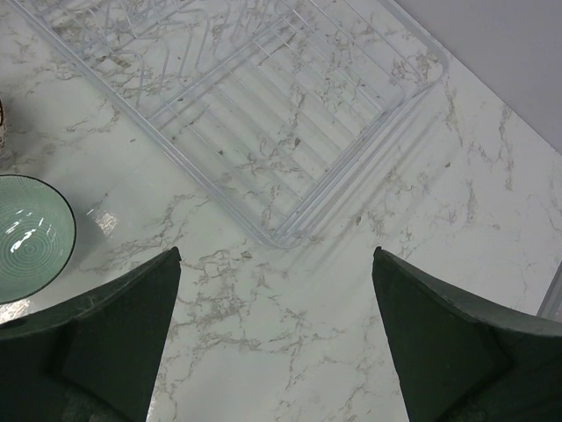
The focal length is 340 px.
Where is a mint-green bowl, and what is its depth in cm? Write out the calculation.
Pixel: (38, 221)
Endpoints: (38, 179), (38, 290)
Size in the image = 290 - 179 = 111 px
Physical size ~ 9.9 cm
Distance from the camera = focal length * physical size / size in the image = 340 * 9.9 / 111 = 30.3 cm
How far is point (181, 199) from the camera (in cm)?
39.4
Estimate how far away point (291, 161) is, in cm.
43.9
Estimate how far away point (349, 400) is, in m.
0.38
